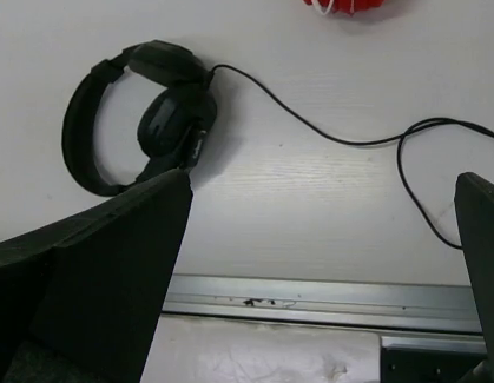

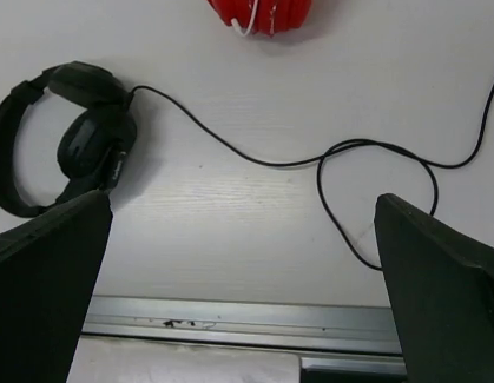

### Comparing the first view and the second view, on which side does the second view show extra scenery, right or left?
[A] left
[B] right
[B] right

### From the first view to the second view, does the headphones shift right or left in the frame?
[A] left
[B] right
[A] left

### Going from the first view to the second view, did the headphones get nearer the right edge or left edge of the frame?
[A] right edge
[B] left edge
[B] left edge

